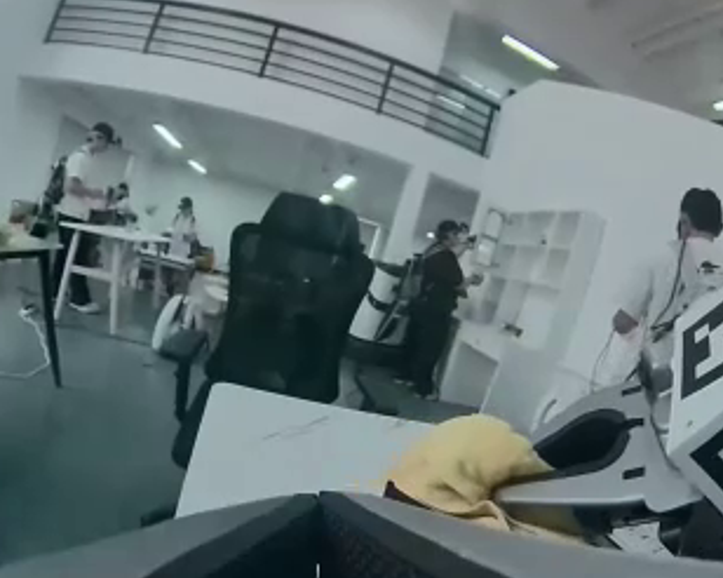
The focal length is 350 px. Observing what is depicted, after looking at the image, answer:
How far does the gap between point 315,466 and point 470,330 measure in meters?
2.997

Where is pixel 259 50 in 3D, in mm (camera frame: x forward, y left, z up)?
(3823, 1177, 2952)

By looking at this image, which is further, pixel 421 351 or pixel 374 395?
pixel 421 351

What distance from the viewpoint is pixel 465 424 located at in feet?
0.788

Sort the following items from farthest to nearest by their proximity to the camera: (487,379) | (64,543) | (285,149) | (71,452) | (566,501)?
(285,149)
(487,379)
(71,452)
(64,543)
(566,501)

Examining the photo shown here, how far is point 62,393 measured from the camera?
1383 millimetres

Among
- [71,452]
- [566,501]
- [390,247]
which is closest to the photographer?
[566,501]

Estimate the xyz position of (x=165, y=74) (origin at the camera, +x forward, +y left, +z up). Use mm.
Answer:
(3596, 2302, 2673)

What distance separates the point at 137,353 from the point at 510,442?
8.436 feet

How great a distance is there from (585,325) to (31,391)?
3640mm

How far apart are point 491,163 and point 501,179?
1.328 feet

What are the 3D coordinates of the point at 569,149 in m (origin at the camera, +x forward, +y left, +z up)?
(3.178, -2.036, 1.369)

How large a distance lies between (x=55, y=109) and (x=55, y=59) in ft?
3.223

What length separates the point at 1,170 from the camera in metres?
3.144

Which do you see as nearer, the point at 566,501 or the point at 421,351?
the point at 566,501

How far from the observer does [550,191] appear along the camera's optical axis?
10.885 feet

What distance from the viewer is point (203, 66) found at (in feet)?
12.135

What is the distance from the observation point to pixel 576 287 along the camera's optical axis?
266.0cm

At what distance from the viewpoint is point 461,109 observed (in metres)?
4.573

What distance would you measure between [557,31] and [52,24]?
7275 millimetres

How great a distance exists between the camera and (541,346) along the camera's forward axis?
108.47 inches

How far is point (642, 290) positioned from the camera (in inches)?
87.23
